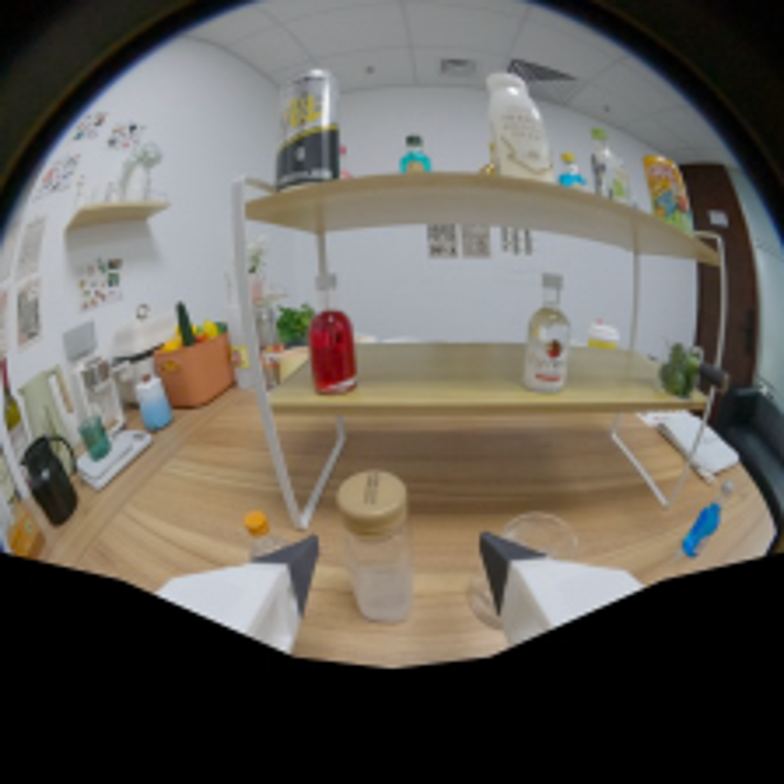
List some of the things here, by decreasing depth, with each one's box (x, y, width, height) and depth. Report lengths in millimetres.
- orange basket: [154, 332, 80, 78], 600 mm
- two-tier wooden shelf rack: [231, 172, 493, 356], 285 mm
- red liquid bottle: [308, 280, 49, 116], 238 mm
- white bottle: [522, 273, 48, 119], 218 mm
- clear glass bowl: [466, 511, 112, 119], 211 mm
- glass jar with lid: [336, 469, 77, 154], 153 mm

